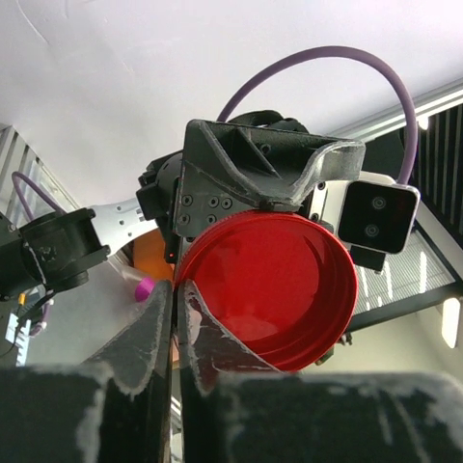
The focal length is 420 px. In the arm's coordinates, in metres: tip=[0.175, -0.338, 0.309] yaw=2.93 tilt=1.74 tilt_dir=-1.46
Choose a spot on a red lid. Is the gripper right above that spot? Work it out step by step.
Red lid: pixel (268, 267)
Spot straight below the gripper: (174, 284)
Gap right in the image: about 0.013 m
Gap up in the image: about 0.006 m
Image right, in the arm's axes = (cos(yaw), sin(yaw)) = (cos(2.93), sin(2.93)) = (-0.978, 0.210)
Image up, in the arm's axes = (-sin(yaw), cos(yaw)) = (-0.210, -0.978)
Move = gap right * image right + gap up * image up = 0.013 * (-0.978, 0.210) + 0.006 * (-0.210, -0.978) = (-0.014, -0.003) m
Target = tip + move = (0.175, -0.338) + (-0.014, -0.003) = (0.161, -0.341) m
Length of the move = sqrt((-0.014)^2 + (-0.003)^2) = 0.014 m
Lined up (within 0.02 m)? 0.014 < 0.02, so yes
